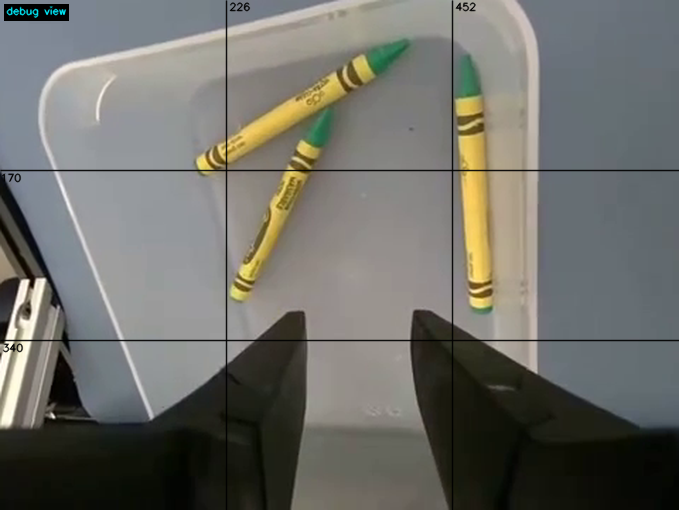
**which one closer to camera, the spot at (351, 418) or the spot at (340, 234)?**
the spot at (340, 234)

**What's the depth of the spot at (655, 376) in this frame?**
approx. 18.4cm

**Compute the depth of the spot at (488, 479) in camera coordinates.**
approx. 7.4cm

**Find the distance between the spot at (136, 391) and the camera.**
approx. 26.3cm

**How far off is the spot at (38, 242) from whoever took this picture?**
approx. 23.3cm

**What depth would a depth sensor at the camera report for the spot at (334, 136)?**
approx. 16.9cm

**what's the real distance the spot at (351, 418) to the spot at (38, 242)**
approx. 18.5cm

